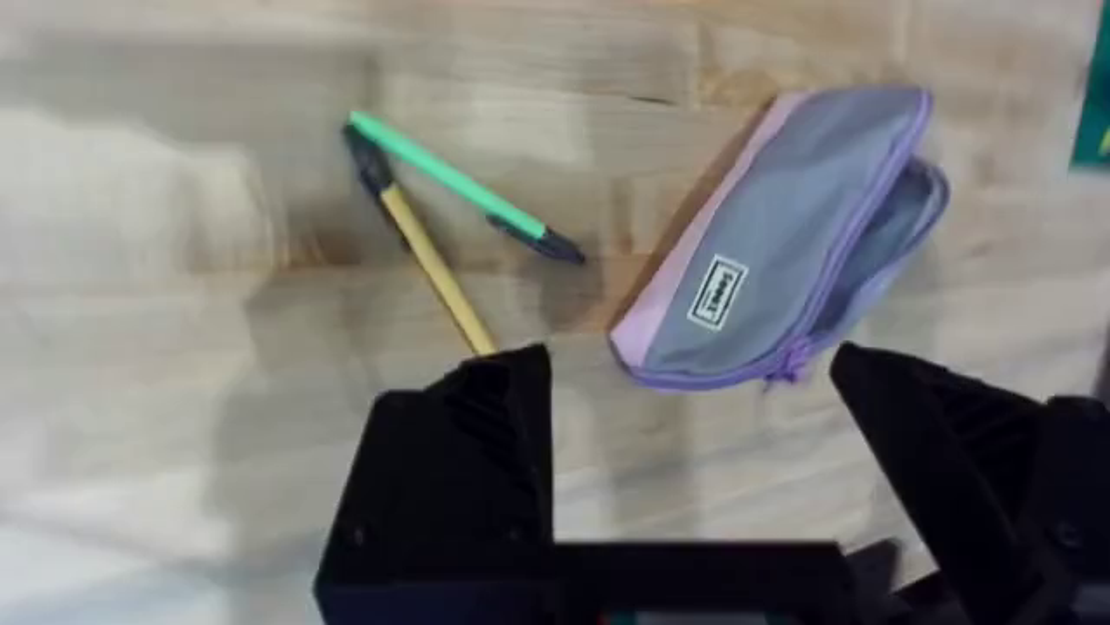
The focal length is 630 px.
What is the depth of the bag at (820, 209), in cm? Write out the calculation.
Actual size ≈ 21.5 cm
Endpoints: (691, 390), (909, 86)
Size in pixels = √((909 − 691)² + (390 − 86)²) = 374 px
Distance from the camera = focal length × actual size ÷ size in pixels = 630 × 21.5 ÷ 374 = 36.2 cm
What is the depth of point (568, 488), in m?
0.403
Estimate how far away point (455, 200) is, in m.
0.326
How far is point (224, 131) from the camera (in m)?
0.270
